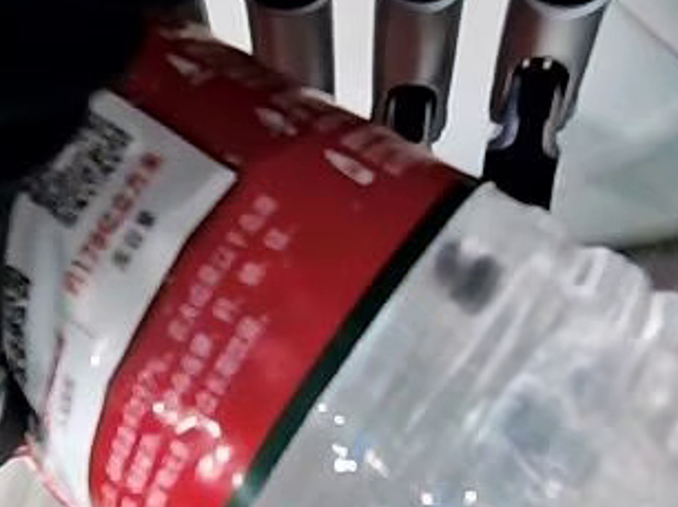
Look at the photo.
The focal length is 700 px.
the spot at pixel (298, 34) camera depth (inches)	4.8
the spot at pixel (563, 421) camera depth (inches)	3.0
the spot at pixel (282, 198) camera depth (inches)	3.0
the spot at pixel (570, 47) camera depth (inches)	4.5
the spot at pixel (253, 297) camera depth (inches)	2.8
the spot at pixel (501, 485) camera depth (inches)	2.8
